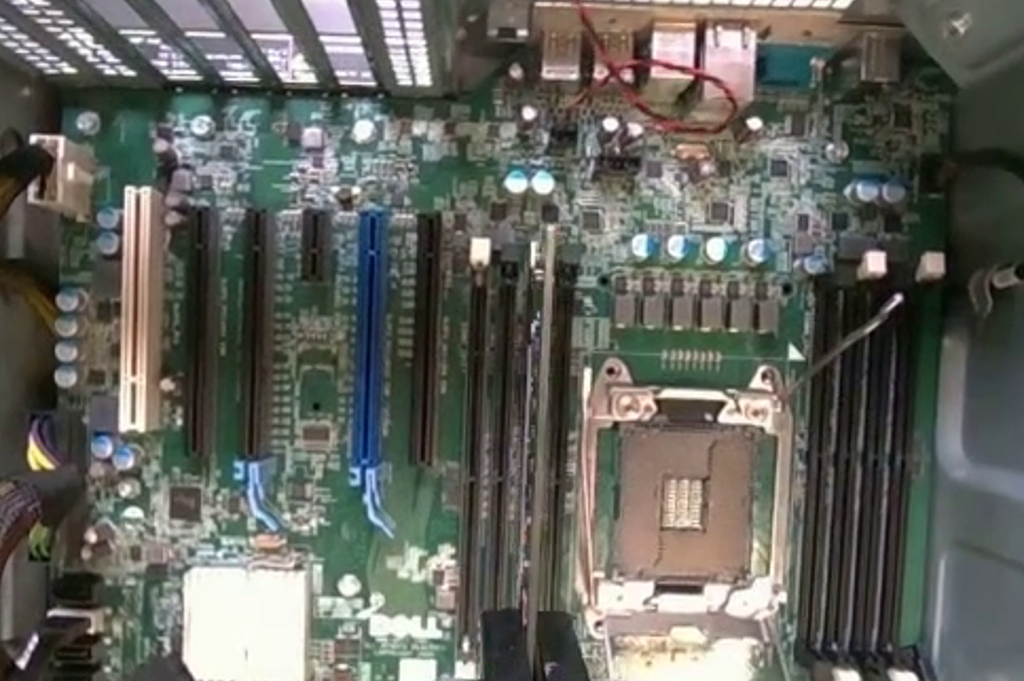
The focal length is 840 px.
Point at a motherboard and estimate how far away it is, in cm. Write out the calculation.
Position in the image: (413, 369)
Opposite edges: (80, 432), (934, 394)
Apparent size = sqrt((934 - 80)**2 + (432 - 394)**2) = 855 px
Real size ~ 31.1 cm
Distance from the camera = focal length * real size / apparent size = 840 * 31.1 / 855 = 30.6 cm
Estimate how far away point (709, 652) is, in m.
0.31
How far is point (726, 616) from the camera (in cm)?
30.2
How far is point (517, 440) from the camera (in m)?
0.30
